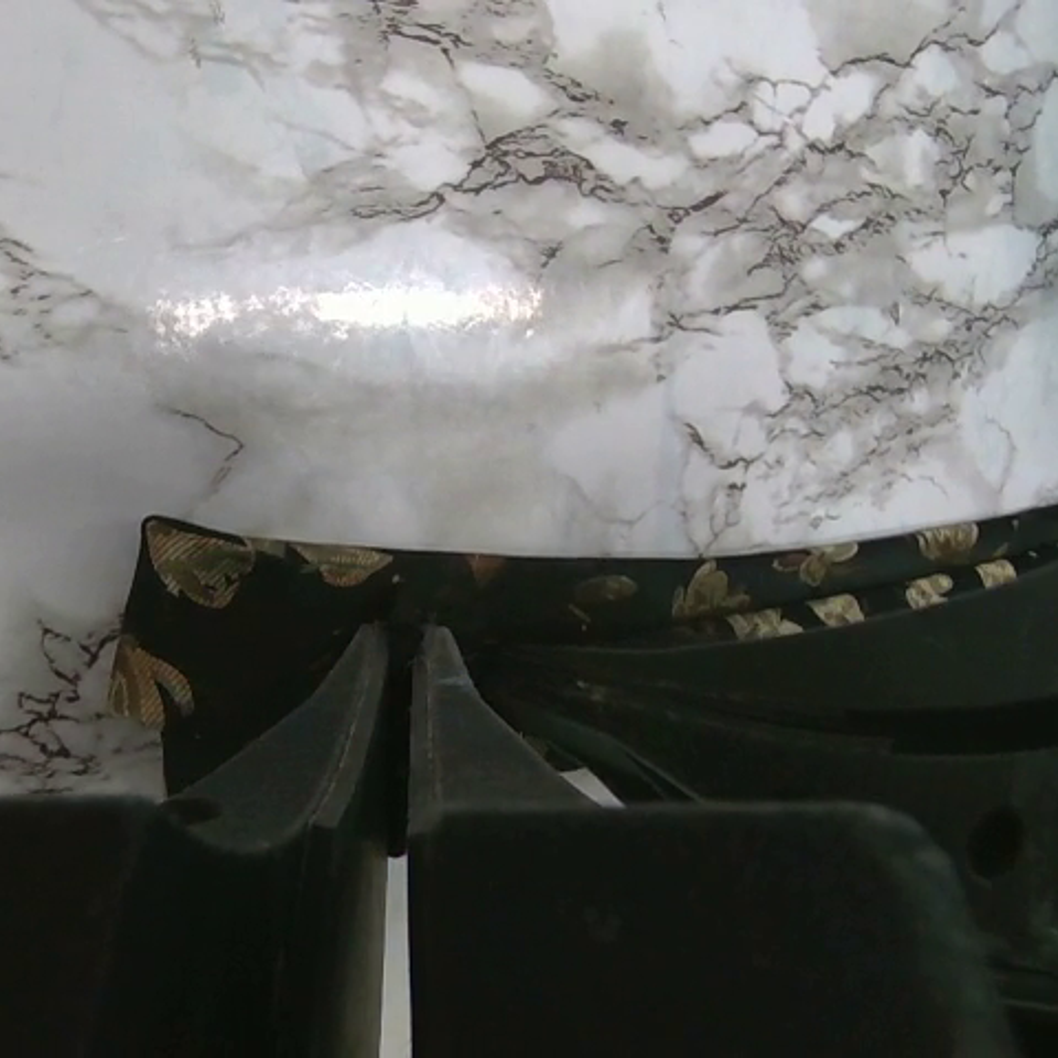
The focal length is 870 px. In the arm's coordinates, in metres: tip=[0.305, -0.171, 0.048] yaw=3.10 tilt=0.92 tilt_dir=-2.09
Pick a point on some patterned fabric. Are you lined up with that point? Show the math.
Patterned fabric: at (239, 622)
Spot straight below the gripper: (337, 621)
Gap right in the image ≈ -0.020 m
Gap up in the image ≈ 0.002 m
Image right, in the arm's axes = (cos(yaw), sin(yaw)) = (cos(3.10), sin(3.10)) = (-0.999, 0.042)
Image up, in the arm's axes = (-sin(yaw), cos(yaw)) = (-0.042, -0.999)
Move = gap right * image right + gap up * image up = -0.020 * (-0.999, 0.042) + 0.002 * (-0.042, -0.999) = (0.020, -0.003) m
Target = tip + move = (0.305, -0.171) + (0.020, -0.003) = (0.325, -0.174) m
Length of the move = sqrt(0.020^2 + (-0.003)^2) = 0.02022 m
Lined up (within 0.02 m)? 0.02022 >= 0.02, so no
